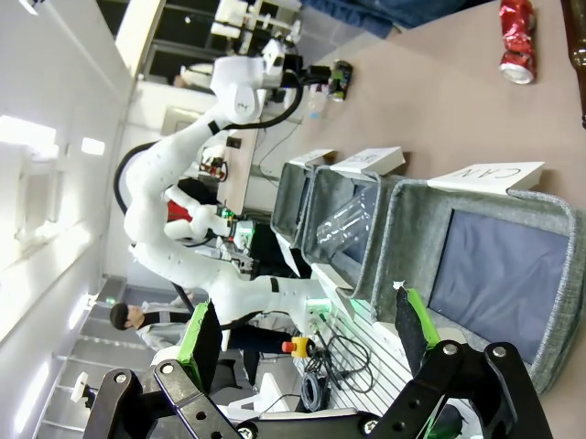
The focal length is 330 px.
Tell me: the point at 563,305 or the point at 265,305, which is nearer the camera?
point at 563,305
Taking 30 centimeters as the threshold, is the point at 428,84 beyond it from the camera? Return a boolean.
True
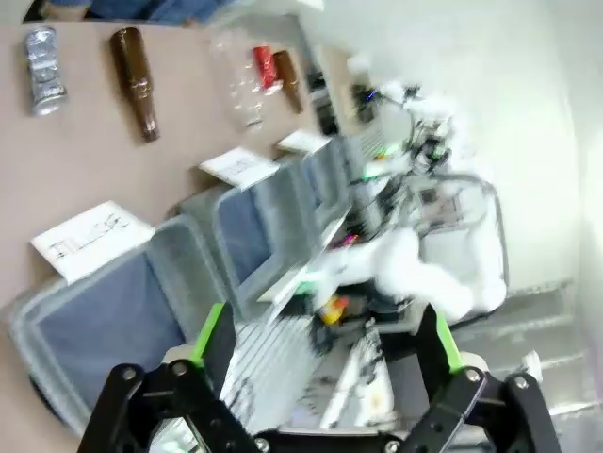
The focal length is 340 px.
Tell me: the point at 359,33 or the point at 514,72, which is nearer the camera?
point at 514,72
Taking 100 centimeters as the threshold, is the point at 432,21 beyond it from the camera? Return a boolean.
True
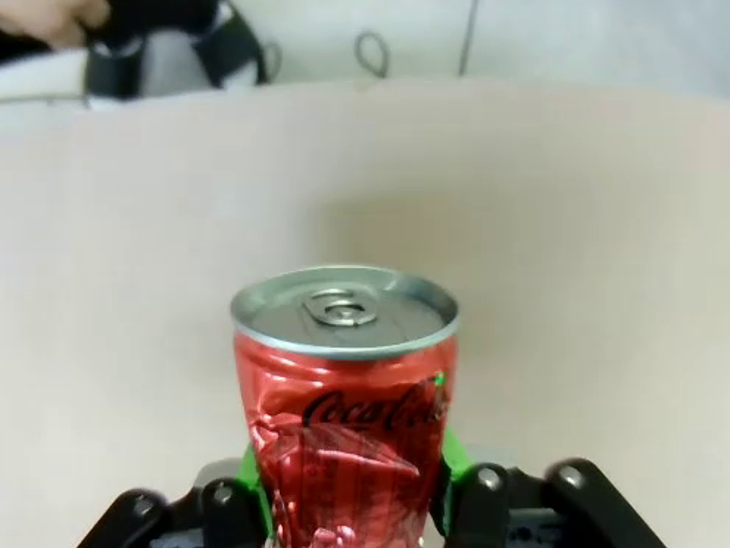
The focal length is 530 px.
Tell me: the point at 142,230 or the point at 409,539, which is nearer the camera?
point at 409,539
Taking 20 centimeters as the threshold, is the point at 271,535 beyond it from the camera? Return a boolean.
False
